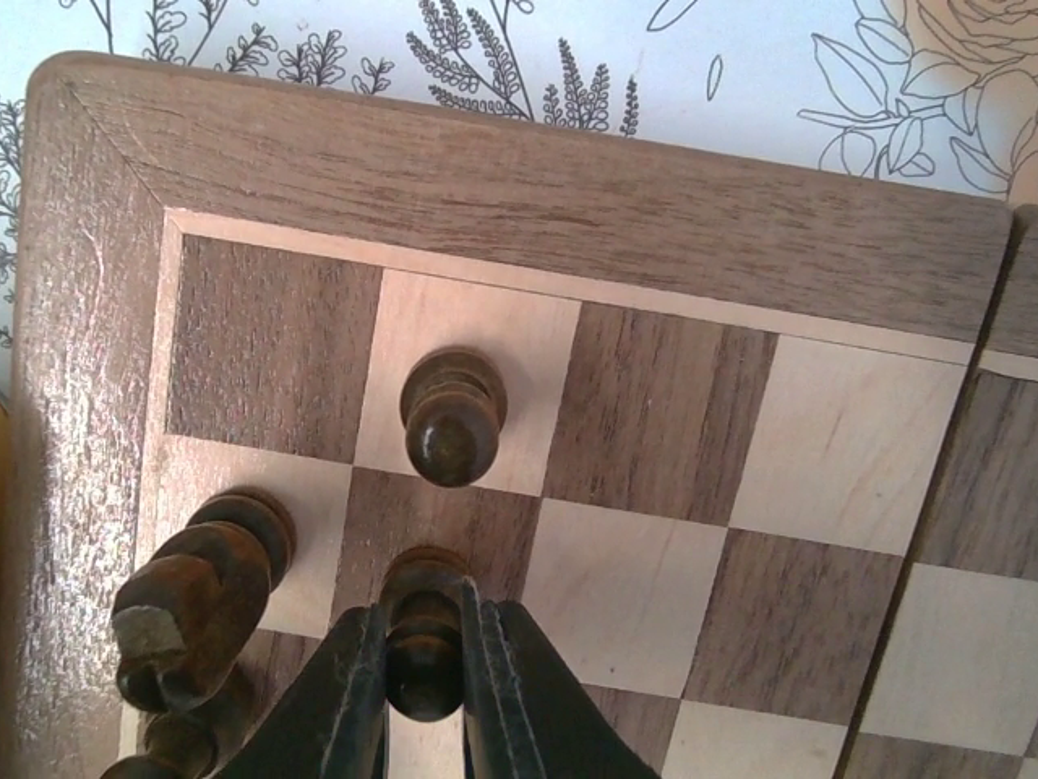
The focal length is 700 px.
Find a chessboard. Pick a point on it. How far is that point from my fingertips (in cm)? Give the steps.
Where the fingertips would meet: pixel (437, 643), depth: about 9.5 cm
Chessboard: pixel (722, 309), depth: about 10.2 cm
Forward = object depth - fingertip depth = 10.2 - 9.5 = 0.7 cm
Right of the fingertips: about 4.2 cm
Down from the fingertips: about -4.7 cm
Distance = sqrt(forward^2 + right^2 + down^2) = sqrt(0.7^2 + 4.2^2 + (-4.7)^2) = 6.3 cm
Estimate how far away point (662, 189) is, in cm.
9.9
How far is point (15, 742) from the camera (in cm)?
12.1
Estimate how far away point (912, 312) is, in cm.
10.1
